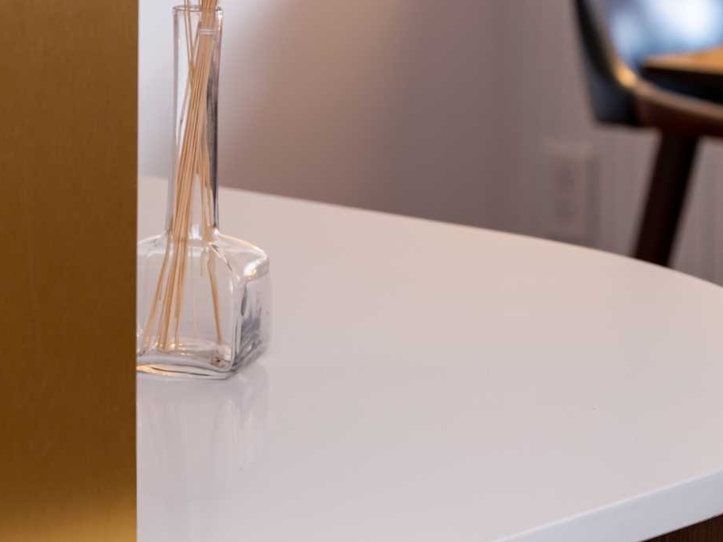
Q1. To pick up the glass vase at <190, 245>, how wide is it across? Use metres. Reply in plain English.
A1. Looks like 0.06 metres.

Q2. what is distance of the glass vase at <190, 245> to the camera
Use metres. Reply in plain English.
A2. About 2.04 metres.

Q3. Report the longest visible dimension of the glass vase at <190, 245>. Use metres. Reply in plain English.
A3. I make the glass vase at <190, 245> about 0.20 metres.

